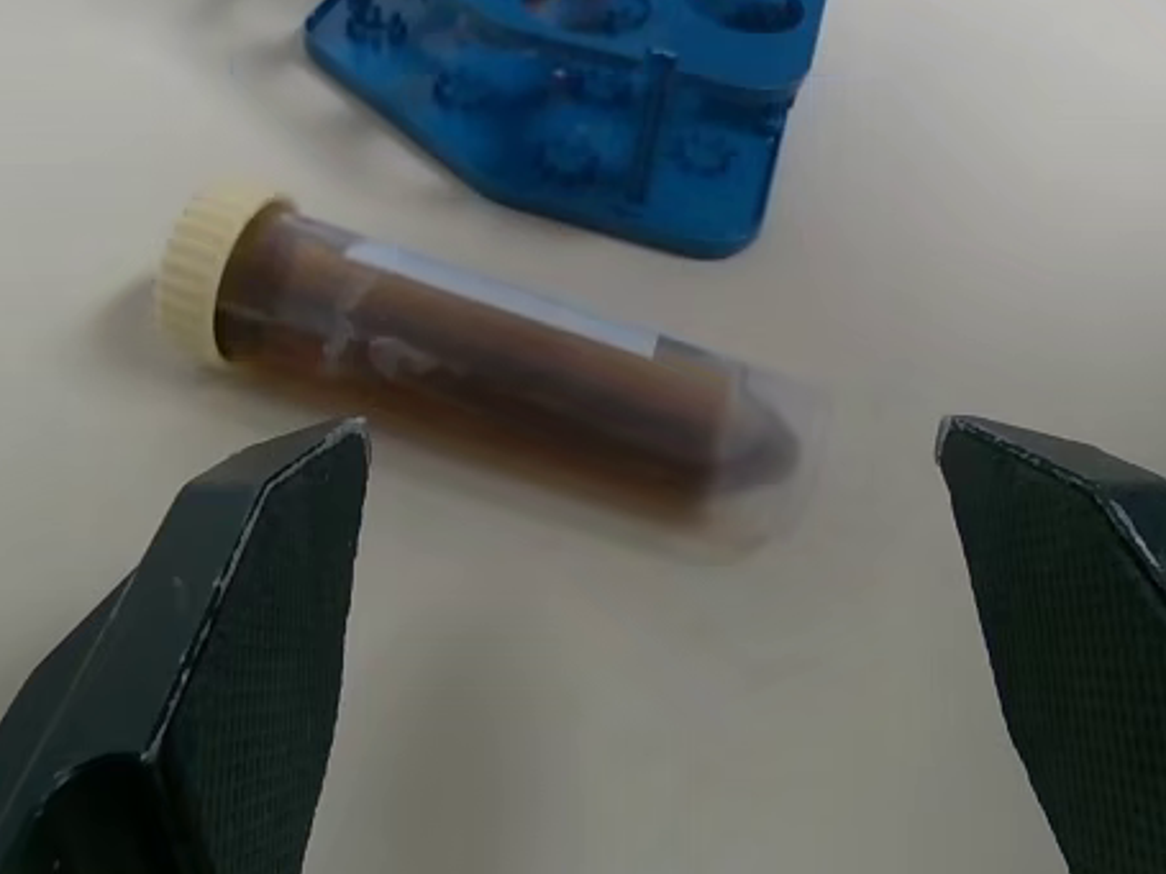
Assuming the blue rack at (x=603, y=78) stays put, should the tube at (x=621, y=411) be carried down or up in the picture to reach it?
up
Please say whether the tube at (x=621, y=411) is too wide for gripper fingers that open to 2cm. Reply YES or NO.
YES.
